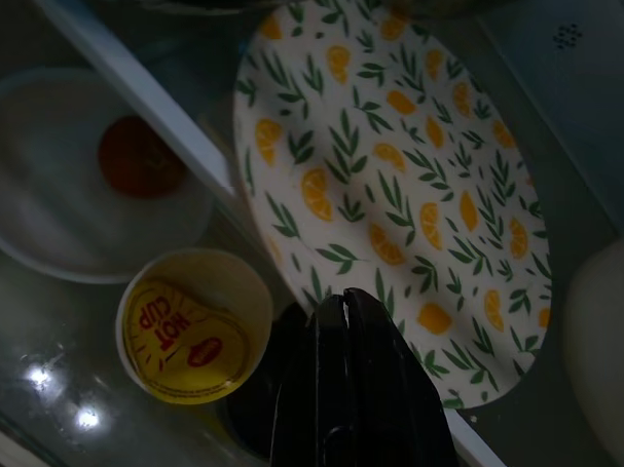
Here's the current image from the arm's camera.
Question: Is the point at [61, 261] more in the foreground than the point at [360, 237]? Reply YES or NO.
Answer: NO

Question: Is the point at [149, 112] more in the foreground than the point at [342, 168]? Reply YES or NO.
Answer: YES

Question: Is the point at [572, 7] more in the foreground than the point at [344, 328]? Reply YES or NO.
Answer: NO

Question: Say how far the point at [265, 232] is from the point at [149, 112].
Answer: Roughly 4.9 centimeters

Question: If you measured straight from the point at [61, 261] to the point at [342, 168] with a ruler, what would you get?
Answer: Roughly 20.2 centimeters

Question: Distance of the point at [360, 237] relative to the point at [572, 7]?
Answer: Roughly 32.6 centimeters

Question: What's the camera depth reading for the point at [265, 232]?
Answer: Roughly 13.2 centimeters

